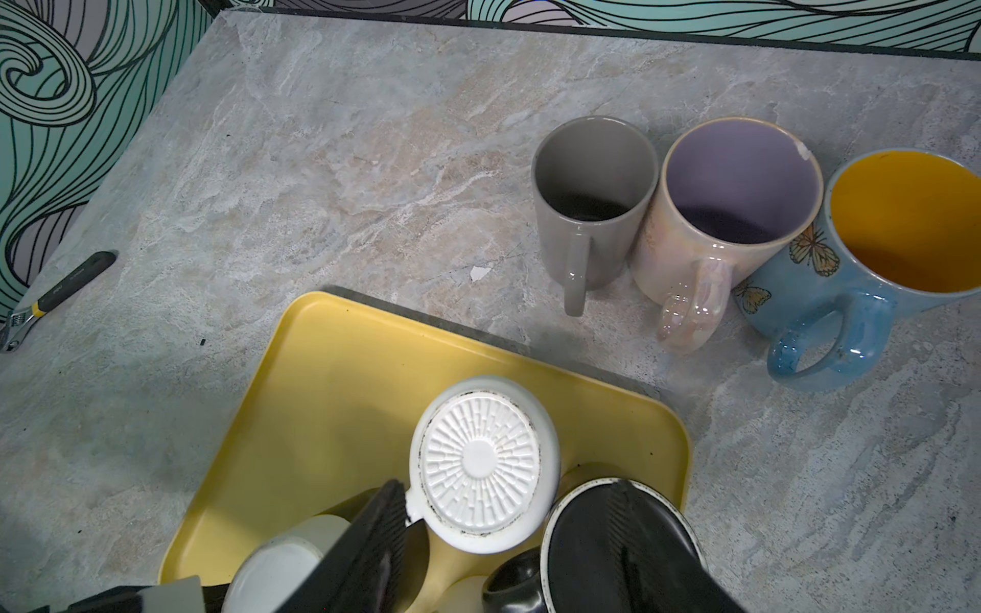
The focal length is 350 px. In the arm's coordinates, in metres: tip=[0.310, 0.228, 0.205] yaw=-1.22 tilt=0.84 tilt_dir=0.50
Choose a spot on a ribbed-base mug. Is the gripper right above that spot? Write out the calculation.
Ribbed-base mug: at (481, 461)
Where the gripper would land: (530, 469)
Offset right in the picture ≈ -0.028 m
Offset up in the picture ≈ 0.004 m
Picture right, in the arm's axes = (cos(yaw), sin(yaw)) = (cos(-1.22), sin(-1.22)) = (0.344, -0.939)
Picture up, in the arm's axes = (-sin(yaw), cos(yaw)) = (0.939, 0.344)
Move = offset right · picture right + offset up · picture up = -0.028 · (0.344, -0.939) + 0.004 · (0.939, 0.344) = (-0.006, 0.028) m
Goal = tip + move = (0.310, 0.228) + (-0.006, 0.028) = (0.304, 0.256) m
Length of the move = √((-0.006)² + 0.028²) = 0.029 m
Lined up (within 0.02 m)? 0.029 ≥ 0.02, so no
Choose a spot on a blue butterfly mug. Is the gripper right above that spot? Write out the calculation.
Blue butterfly mug: at (902, 222)
Where the gripper would land: (530, 469)
Offset right in the picture ≈ 0.240 m
Offset up in the picture ≈ 0.136 m
Picture right, in the arm's axes = (cos(yaw), sin(yaw)) = (cos(-1.22), sin(-1.22)) = (0.344, -0.939)
Picture up, in the arm's axes = (-sin(yaw), cos(yaw)) = (0.939, 0.344)
Move = offset right · picture right + offset up · picture up = 0.240 · (0.344, -0.939) + 0.136 · (0.939, 0.344) = (0.210, -0.179) m
Goal = tip + move = (0.310, 0.228) + (0.210, -0.179) = (0.520, 0.049) m
Length of the move = √(0.210² + (-0.179)²) = 0.276 m
Lined up (within 0.02 m)? 0.276 ≥ 0.02, so no
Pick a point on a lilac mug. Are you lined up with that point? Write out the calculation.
Lilac mug: at (737, 185)
Where the gripper would land: (530, 469)
Offset right in the picture ≈ 0.156 m
Offset up in the picture ≈ 0.178 m
Picture right, in the arm's axes = (cos(yaw), sin(yaw)) = (cos(-1.22), sin(-1.22)) = (0.344, -0.939)
Picture up, in the arm's axes = (-sin(yaw), cos(yaw)) = (0.939, 0.344)
Move = offset right · picture right + offset up · picture up = 0.156 · (0.344, -0.939) + 0.178 · (0.939, 0.344) = (0.221, -0.085) m
Goal = tip + move = (0.310, 0.228) + (0.221, -0.085) = (0.531, 0.143) m
Length of the move = √(0.221² + (-0.085)²) = 0.237 m
Lined up (within 0.02 m)? 0.237 ≥ 0.02, so no
